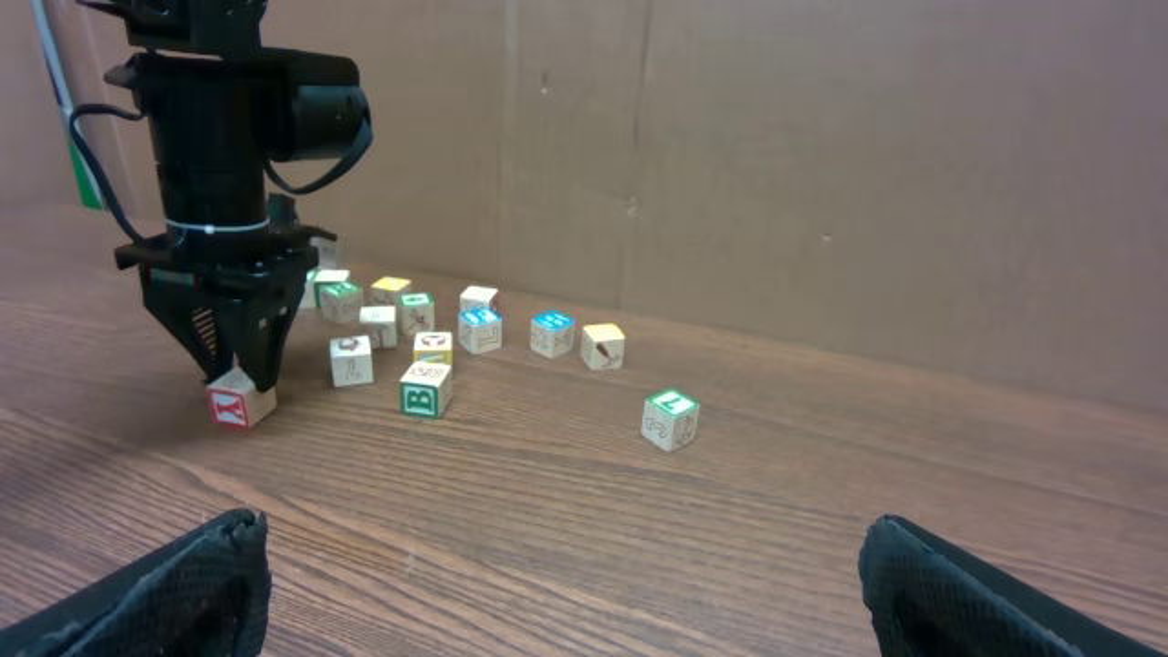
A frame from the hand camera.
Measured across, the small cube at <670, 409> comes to 4.0 centimetres.
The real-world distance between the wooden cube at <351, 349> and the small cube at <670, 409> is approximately 25.5 centimetres.
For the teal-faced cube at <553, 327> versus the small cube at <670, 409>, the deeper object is the teal-faced cube.
